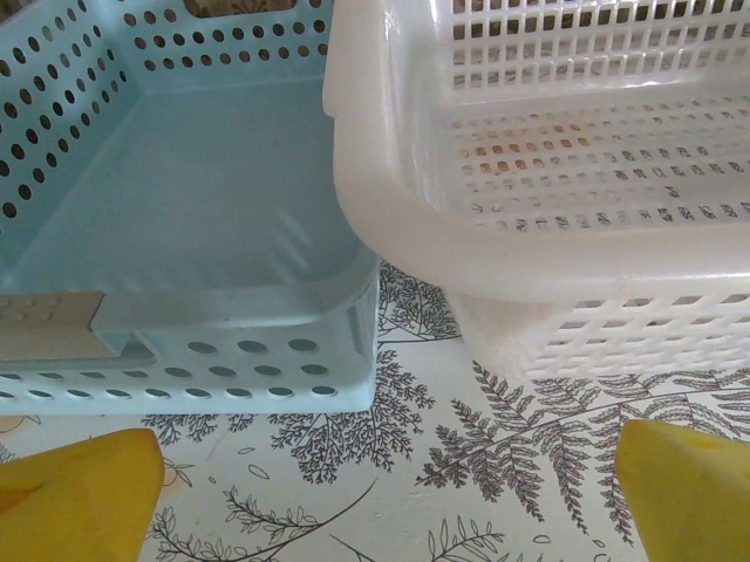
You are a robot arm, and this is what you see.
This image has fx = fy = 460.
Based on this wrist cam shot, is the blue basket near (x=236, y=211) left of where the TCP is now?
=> yes
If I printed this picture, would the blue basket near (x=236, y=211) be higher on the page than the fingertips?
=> yes
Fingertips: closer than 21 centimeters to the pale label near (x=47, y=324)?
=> yes
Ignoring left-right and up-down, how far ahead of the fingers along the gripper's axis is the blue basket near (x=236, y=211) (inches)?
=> 6.8 inches
